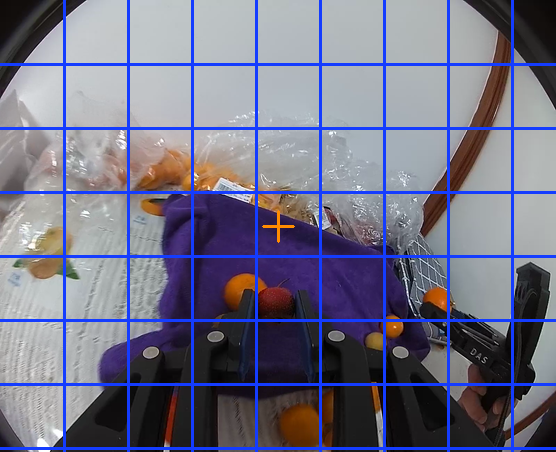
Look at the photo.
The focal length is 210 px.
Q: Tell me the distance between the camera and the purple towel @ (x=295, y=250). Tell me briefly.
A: Roughly 306 millimetres from the viewpoint.
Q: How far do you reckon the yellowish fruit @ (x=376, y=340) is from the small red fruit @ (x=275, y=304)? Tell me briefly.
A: About 174 millimetres.
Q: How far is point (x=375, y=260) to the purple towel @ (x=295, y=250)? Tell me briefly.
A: Best guess: 159 millimetres.
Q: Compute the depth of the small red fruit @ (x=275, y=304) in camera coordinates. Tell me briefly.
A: Roughly 112 millimetres.
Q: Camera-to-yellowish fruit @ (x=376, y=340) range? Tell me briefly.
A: The depth is 210 millimetres.
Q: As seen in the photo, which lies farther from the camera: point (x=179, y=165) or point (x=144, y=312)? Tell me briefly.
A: The more distant is point (x=179, y=165).
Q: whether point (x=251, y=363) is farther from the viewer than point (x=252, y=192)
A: No.
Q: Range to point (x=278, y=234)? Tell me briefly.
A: I'd say 299 millimetres.
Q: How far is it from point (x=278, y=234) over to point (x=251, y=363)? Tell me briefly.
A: They're about 197 millimetres apart.
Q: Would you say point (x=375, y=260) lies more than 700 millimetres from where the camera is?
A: No.
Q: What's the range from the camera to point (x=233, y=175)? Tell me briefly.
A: That's 318 millimetres.
